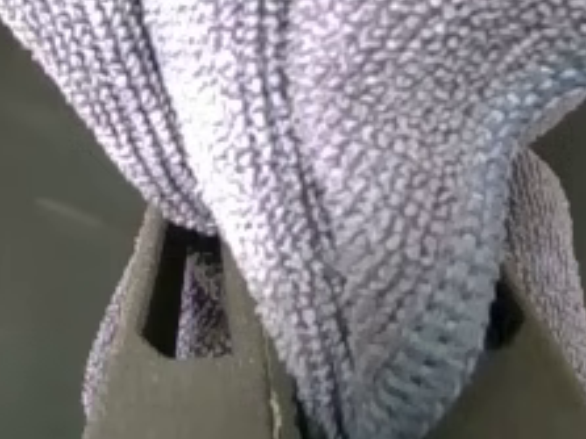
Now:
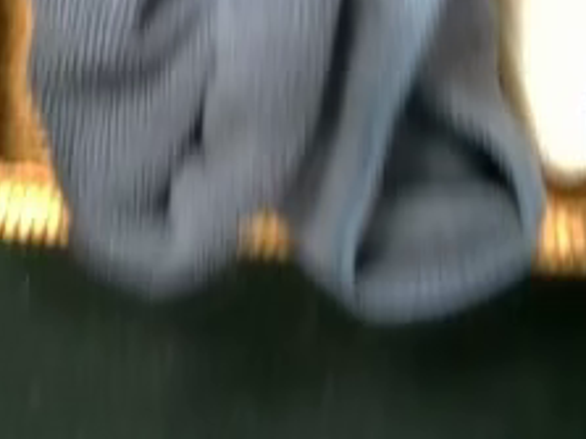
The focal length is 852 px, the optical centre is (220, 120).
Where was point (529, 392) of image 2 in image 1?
out of view
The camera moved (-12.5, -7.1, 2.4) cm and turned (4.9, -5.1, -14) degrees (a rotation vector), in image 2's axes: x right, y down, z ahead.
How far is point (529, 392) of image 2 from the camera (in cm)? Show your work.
In image 1: out of view, so can't triangulate
Depth ≈ 21.4 cm
